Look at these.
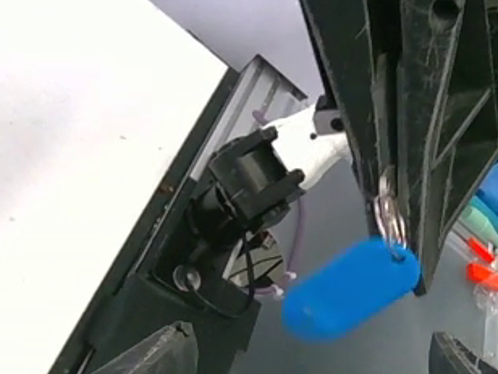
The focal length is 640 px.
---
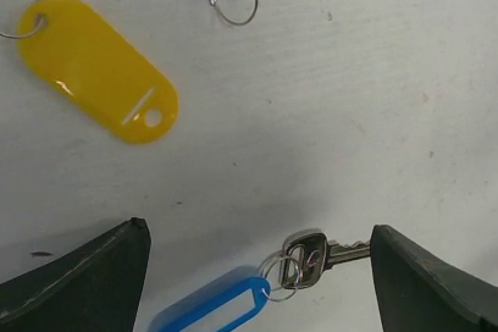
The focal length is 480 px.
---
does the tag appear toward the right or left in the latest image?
left
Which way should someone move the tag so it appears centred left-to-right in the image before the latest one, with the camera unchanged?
left
